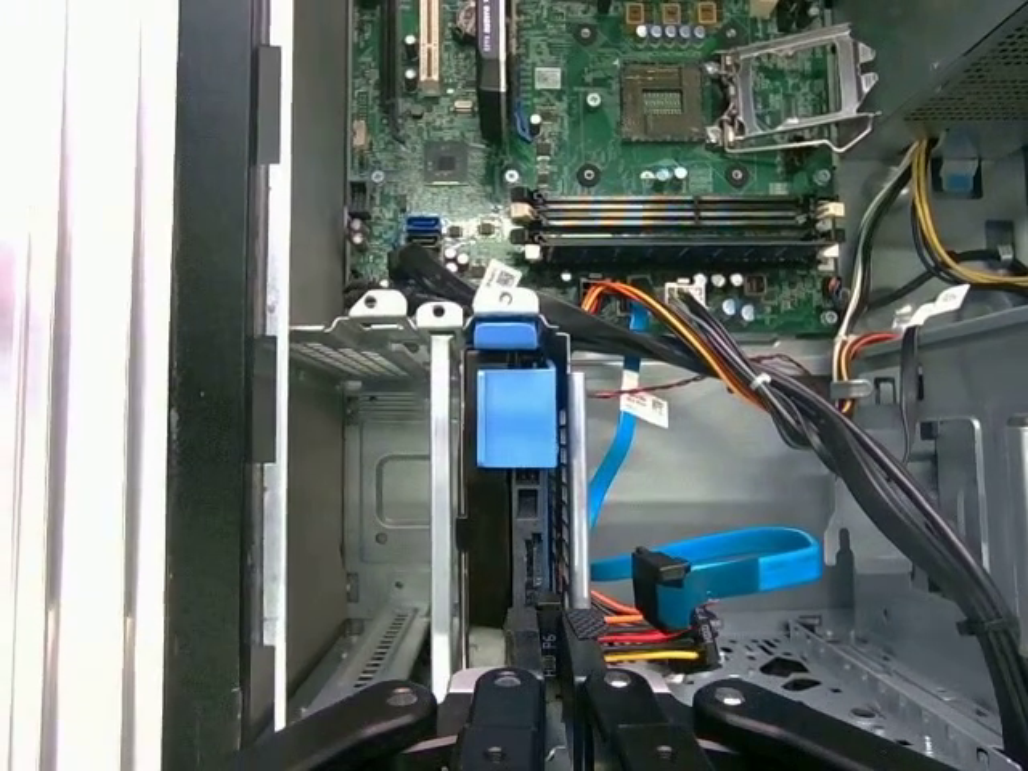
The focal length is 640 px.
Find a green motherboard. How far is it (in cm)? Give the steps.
Location: (598, 132)
Endpoints: (350, 167), (832, 167)
Size in pixels = 832 − 350 = 482 px
Real size ≈ 24.3 cm
Depth = focal length × real size / size in pixels = 640 × 24.3 / 482 = 32.3 cm
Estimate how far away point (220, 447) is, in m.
0.15
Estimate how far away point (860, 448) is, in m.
0.23
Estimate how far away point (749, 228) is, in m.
0.31
